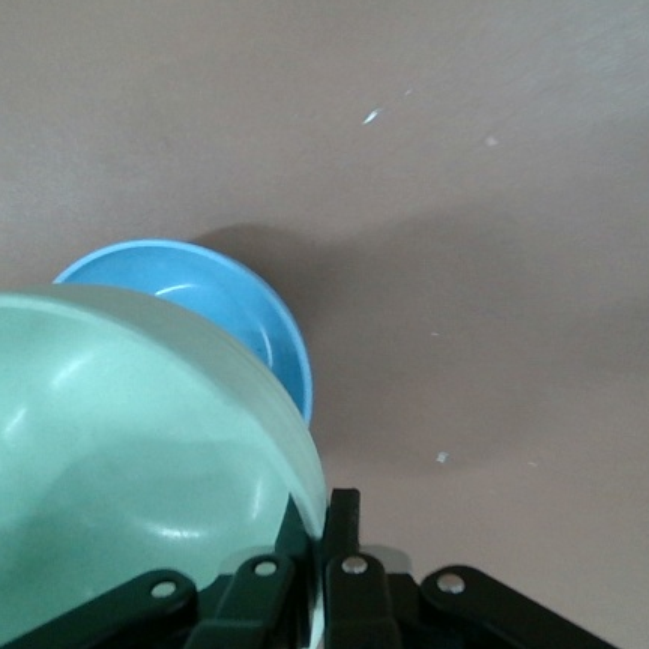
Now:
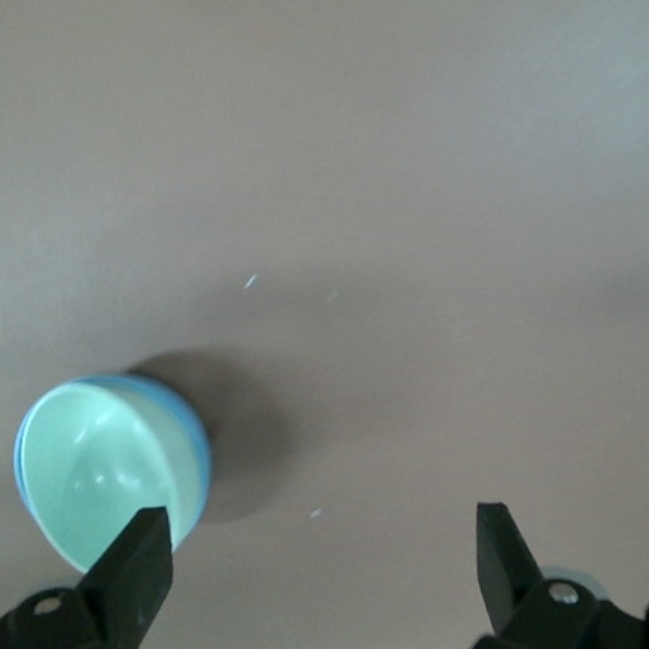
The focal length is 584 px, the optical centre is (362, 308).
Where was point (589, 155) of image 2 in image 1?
out of view
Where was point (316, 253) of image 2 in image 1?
[470, 79]
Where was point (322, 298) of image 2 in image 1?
[474, 148]
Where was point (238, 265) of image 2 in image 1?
[351, 96]
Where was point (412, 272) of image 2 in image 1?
[611, 111]
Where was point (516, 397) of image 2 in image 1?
out of view
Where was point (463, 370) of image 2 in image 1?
out of view
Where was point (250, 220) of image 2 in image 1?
[374, 25]
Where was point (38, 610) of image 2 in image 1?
on the gripper
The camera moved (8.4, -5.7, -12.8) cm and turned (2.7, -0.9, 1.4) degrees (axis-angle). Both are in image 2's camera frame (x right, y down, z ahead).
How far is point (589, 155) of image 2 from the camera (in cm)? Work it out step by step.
Same point in image 1: out of view, so can't triangulate
Depth: about 37.7 cm
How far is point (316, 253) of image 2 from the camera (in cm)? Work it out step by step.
Same point in image 1: (470, 79)
Lens distortion: small
Corrected for the turn = (470, 79) rotated by (-2.7, 0.9, -1.4) degrees = (472, 107)
Shift in x = 472 - 316 = 156 px
Pixels from centre = 472 - 362 = 110 px
Depth = (focal length * move right - pixels from centre * move ahead) / shift = (584 * 8.4 - 110 * (-12.8)) / 156 = (4905.6 - (-1408)) / 156 = 6313.6 / 156 = 40.5 cm
